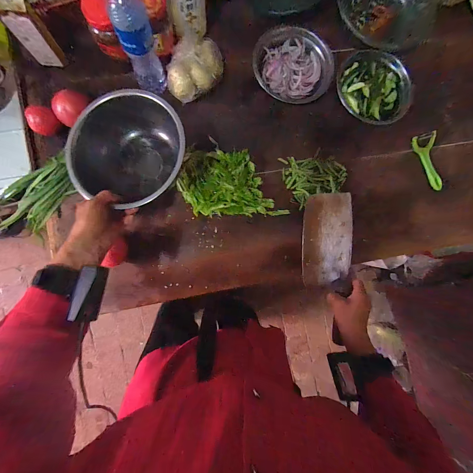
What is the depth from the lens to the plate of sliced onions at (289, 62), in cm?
57.3
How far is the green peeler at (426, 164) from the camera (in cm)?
61.0
